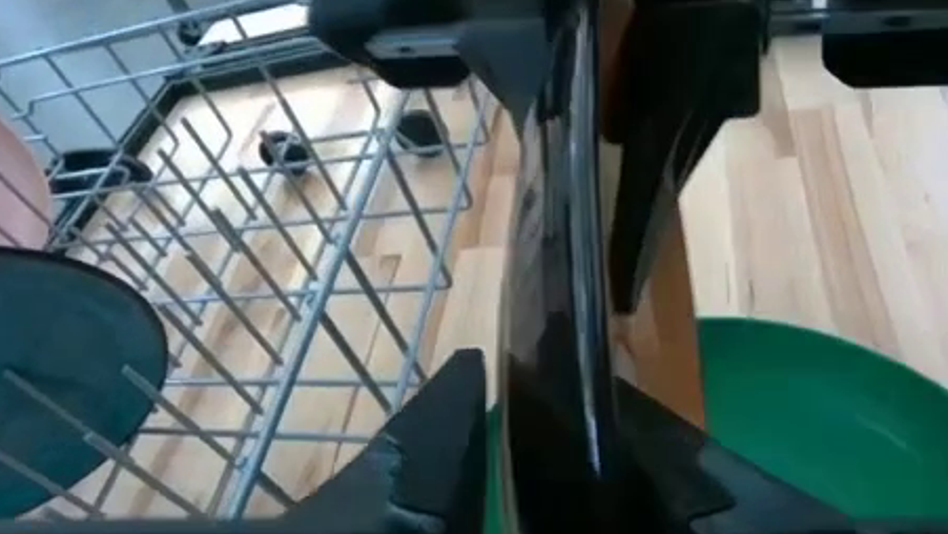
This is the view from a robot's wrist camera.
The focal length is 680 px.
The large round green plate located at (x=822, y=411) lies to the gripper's right.
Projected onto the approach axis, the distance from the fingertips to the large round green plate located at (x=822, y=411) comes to 0.168 m.
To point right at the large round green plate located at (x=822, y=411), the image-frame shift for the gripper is down.
